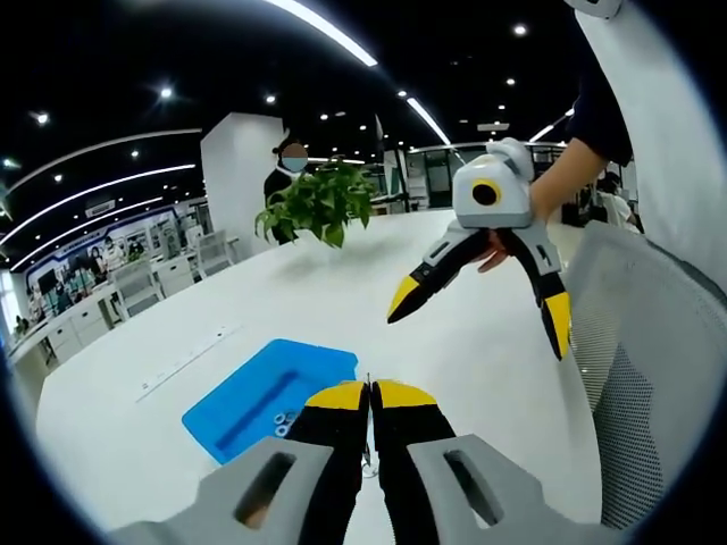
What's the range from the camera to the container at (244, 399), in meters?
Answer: 0.22 meters
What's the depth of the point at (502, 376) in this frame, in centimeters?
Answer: 22 centimeters
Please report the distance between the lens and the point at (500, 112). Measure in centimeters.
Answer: 395 centimeters
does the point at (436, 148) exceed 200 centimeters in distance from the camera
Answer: yes
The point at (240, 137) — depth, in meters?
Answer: 2.63 meters
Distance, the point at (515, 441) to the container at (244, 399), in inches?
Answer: 11 inches
